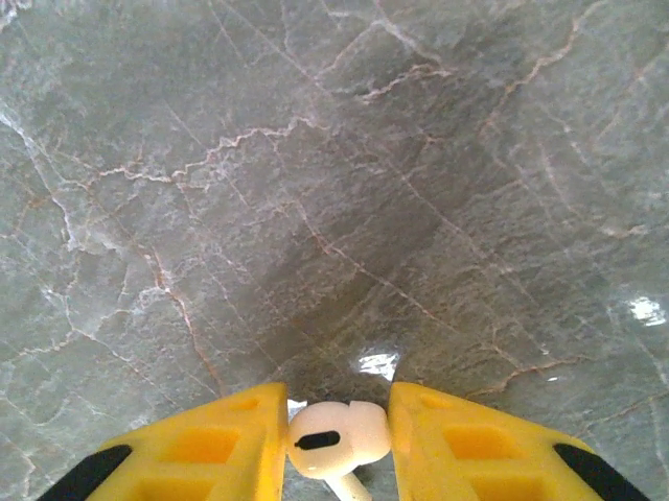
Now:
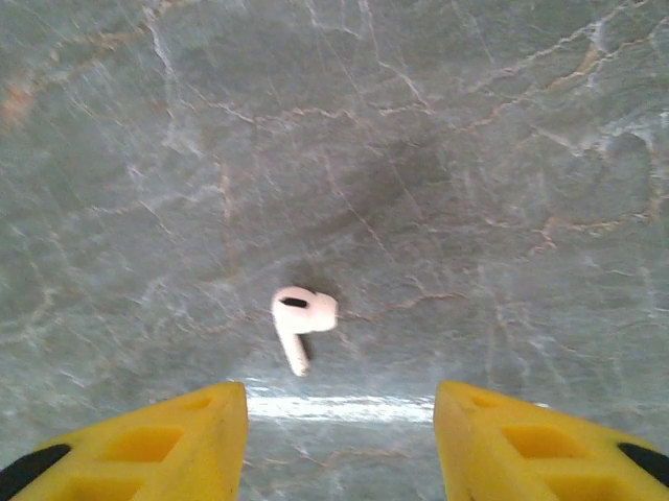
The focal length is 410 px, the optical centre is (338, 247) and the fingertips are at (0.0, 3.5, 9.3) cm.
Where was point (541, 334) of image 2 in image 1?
out of view
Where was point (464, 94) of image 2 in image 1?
[504, 15]
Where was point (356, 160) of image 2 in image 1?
[345, 192]
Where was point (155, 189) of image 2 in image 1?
[85, 309]
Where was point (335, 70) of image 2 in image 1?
[260, 55]
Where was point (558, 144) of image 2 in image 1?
out of view
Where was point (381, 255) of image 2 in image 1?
[430, 326]
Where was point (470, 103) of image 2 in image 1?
[521, 28]
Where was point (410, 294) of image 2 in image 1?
[496, 373]
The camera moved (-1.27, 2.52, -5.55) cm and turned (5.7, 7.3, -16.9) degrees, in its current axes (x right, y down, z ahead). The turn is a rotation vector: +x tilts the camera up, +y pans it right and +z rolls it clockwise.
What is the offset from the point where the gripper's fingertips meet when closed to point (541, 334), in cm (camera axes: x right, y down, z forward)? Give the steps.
In image 1: out of view, so can't triangulate
Estimated depth ≈ 13.5 cm
Right of the camera = (x - centre x) × depth / focal length = (541 - 338) × 13.5 / 410 = 6.7 cm
Down from the camera = (y - centre y) × depth / focal length = (334 - 247) × 13.5 / 410 = 2.9 cm
From the fingertips = (right, down, depth) - fingertips = (6.7, 2.9, 13.5) - (0.0, 3.5, 9.3) = (6.7, -0.6, 4.2) cm
Is that point where the fingertips would close? no
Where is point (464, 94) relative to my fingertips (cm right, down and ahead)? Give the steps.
In image 1: (504, 15)
Lens distortion: small
With the camera's turn undone = (504, 15) rotated by (-5.7, -7.3, 16.9) degrees = (489, 120)
Parallax in y = 120 - 94 = 26 px
Pixels from centre = 120 - 247 = -127 px
Depth = (focal length × move down - pixels from centre × move ahead) / parallax = (410 × 2.52 - (-127) × (-5.55)) / 26 = (1033.2 - 704.85) / 26 = 328.35 / 26 = 12.6 cm
Right of the camera = (x - centre x) × depth / focal length = (464 - 338) × 12.6 / 410 = 3.9 cm
Down from the camera = (y - centre y) × depth / focal length = (94 - 247) × 12.6 / 410 = -4.7 cm
From the fingertips = (right, down, depth) - fingertips = (3.9, -4.7, 12.6) - (0.0, 3.5, 9.3) = (3.9, -8.2, 3.3) cm
Is that point where the fingertips would close? no
